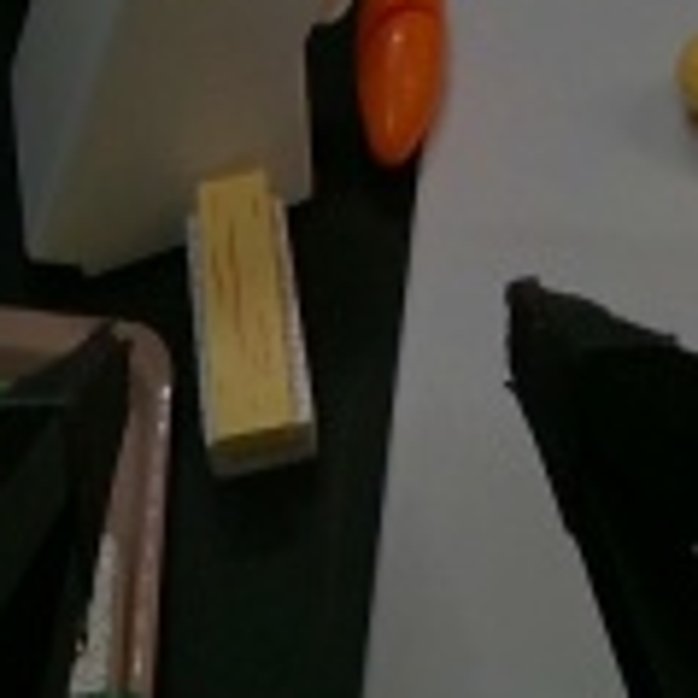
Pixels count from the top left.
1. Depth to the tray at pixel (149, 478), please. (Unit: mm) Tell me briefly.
Roughly 303 millimetres from the viewpoint.
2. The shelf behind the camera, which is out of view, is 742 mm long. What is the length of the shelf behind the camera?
742 mm
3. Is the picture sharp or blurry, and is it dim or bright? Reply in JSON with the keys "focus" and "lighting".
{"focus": "blurry", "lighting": "dim"}
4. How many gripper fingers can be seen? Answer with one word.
Two
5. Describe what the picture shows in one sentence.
Two dark gripper fingers reach over a dark and pale surface holding a yellow-topped block, a pale angular object, a shiny orange object and the corner of a pinkish tray.
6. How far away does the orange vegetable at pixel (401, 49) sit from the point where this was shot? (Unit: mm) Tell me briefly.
Close to 344 millimetres.
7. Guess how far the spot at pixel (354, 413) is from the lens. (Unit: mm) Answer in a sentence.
I'd estimate 322 millimetres.
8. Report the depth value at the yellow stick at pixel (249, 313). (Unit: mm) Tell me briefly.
301 millimetres from the camera.
